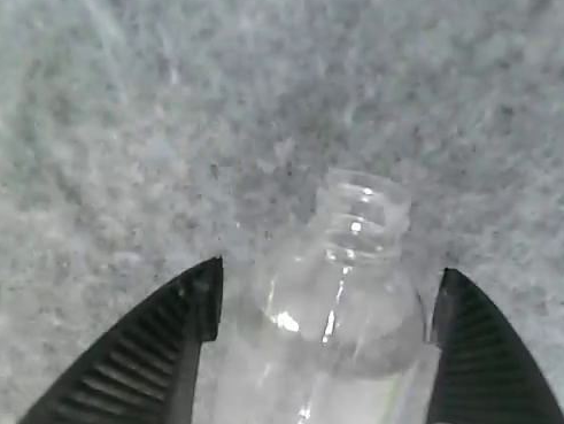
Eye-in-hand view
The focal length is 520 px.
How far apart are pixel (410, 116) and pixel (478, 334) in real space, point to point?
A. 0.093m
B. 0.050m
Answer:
B.
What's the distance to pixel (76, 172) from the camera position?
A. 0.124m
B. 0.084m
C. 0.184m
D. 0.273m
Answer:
A.
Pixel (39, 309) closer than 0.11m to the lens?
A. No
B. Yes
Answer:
A.
